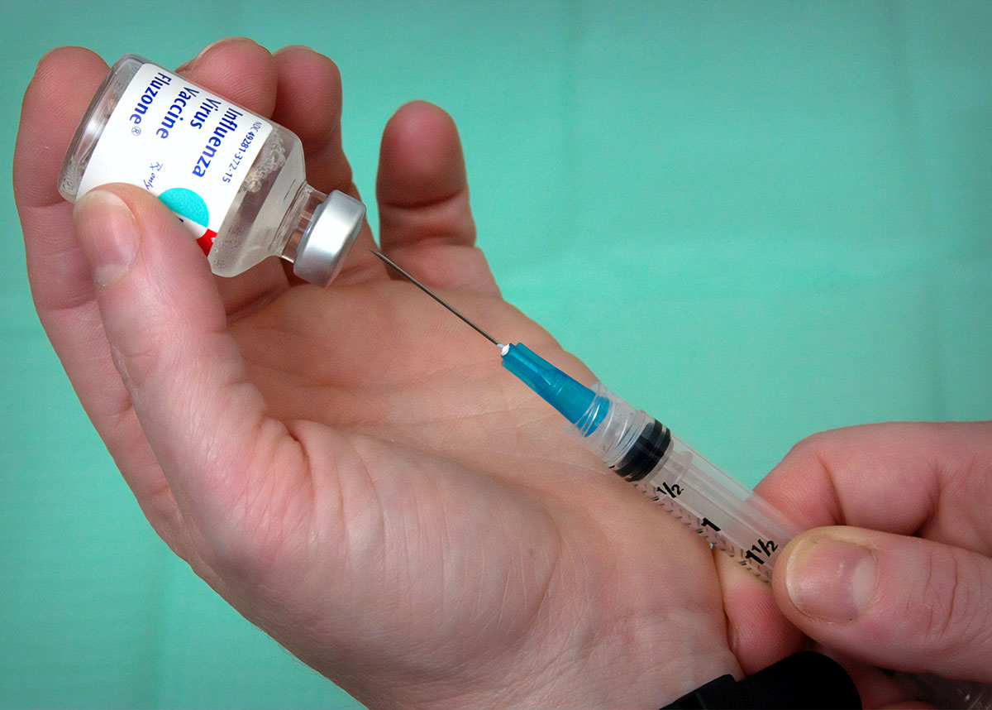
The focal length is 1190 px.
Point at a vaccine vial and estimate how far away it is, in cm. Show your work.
Pixel: (210, 170)
Edge pixels: (91, 105), (347, 251)
Span in pixels = √((347 - 91)² + (251 - 105)²) = 295 px
Physical span ≈ 4.1 cm
Distance from the camera = focal length × physical span / span in pixels = 1190 × 4.1 / 295 = 16.5 cm
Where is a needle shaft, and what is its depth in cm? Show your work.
Pixel: (437, 298)
Edge pixels: (372, 251), (501, 347)
Span in pixels = √((501 - 372)² + (347 - 251)²) = 161 px
Physical span ≈ 2.5 cm
Distance from the camera = focal length × physical span / span in pixels = 1190 × 2.5 / 161 = 18.5 cm
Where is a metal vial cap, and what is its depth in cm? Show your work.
Pixel: (328, 238)
Edge pixels: (307, 280), (349, 197)
Span in pixels = √((349 - 307)² + (280 - 197)²) = 93 px
Physical span ≈ 1.4 cm
Distance from the camera = focal length × physical span / span in pixels = 1190 × 1.4 / 93 = 17.9 cm
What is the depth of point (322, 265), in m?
0.174
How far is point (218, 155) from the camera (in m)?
0.162
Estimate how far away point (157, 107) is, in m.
0.162
